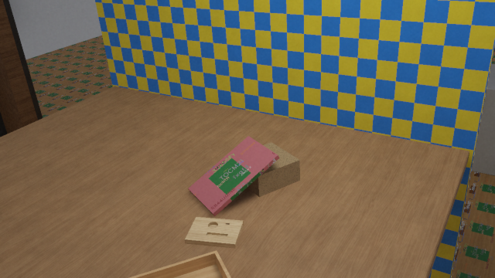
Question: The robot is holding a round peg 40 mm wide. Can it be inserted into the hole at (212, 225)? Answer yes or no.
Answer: no

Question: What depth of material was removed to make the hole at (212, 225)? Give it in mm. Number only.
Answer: 7

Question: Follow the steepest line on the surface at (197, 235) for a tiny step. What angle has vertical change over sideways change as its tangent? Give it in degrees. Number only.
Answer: 0

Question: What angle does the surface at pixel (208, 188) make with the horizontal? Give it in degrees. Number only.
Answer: 26

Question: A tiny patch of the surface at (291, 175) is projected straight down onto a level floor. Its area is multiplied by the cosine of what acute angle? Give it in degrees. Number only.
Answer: 90

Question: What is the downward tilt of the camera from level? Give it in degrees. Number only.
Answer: 27

